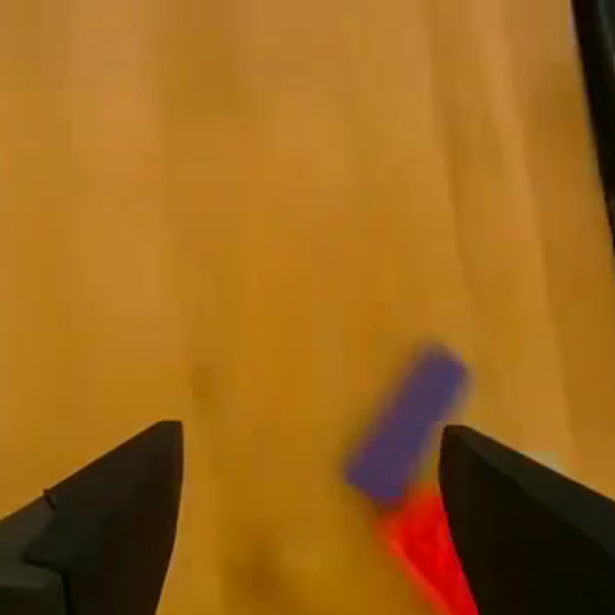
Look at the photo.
> Judging by the image, how wide do you think the purple block is in metres?
About 0.026 m, judging by the image.
> What's the overall length of the purple block in metres?
around 0.081 m
